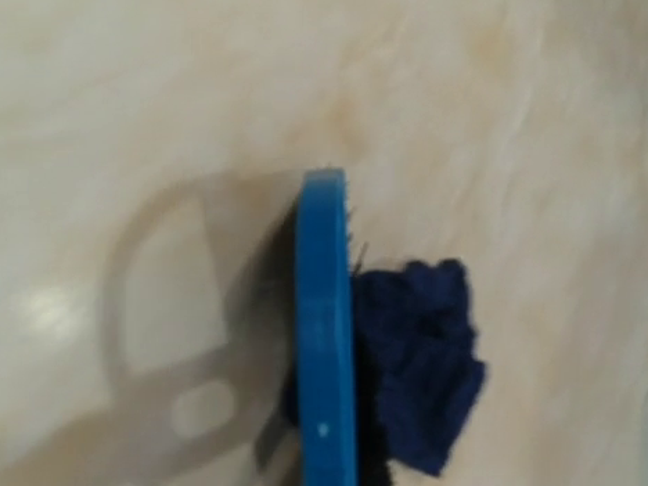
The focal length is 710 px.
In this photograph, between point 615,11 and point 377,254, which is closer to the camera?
point 377,254

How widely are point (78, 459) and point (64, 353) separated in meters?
0.024

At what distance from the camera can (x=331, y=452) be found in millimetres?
116

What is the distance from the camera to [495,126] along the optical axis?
9.13 inches

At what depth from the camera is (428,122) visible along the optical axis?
21.3 cm

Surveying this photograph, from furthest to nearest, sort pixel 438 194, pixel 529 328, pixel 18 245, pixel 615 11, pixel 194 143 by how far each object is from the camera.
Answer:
pixel 615 11 → pixel 529 328 → pixel 438 194 → pixel 194 143 → pixel 18 245

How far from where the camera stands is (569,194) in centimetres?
25.7

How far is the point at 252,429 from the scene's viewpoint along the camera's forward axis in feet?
0.570

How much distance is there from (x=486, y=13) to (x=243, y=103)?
0.343 feet

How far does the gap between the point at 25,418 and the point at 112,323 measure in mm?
28

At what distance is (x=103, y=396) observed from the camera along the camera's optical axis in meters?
0.151

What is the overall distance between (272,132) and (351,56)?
0.036m

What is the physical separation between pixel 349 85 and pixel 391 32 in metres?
0.024

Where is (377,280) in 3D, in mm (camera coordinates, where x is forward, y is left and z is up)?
(179, -14, -9)

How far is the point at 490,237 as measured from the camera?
229mm

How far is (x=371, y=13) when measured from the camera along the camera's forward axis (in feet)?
0.656

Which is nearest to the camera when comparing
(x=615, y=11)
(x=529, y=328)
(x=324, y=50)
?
(x=324, y=50)

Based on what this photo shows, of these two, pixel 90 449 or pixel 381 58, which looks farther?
pixel 381 58

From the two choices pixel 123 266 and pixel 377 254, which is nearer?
pixel 123 266

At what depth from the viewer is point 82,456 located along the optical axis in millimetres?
148

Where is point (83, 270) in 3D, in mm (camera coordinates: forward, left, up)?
(149, 52, -6)

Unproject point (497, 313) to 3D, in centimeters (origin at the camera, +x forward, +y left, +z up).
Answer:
(23.1, -5.8, -2.3)

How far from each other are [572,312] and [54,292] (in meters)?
0.189
